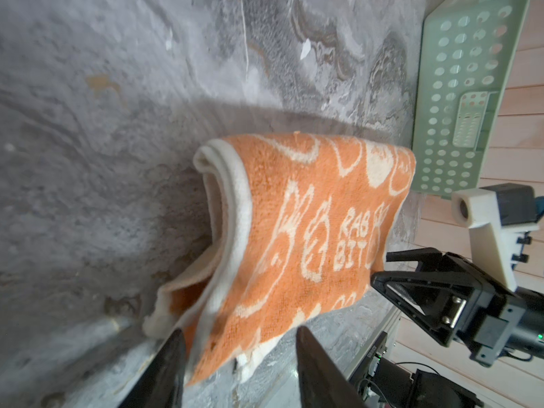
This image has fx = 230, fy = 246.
How far forward must the end effector still travel before its fingertips come level with the orange towel at pixel x=307, y=196?

48 millimeters

Is the separation between the pale green perforated tray at pixel x=472, y=30 and the tool tip below 290 millimeters?

no

Lateral offset direction of the orange towel at pixel x=307, y=196 relative to the TCP: left or right?

right

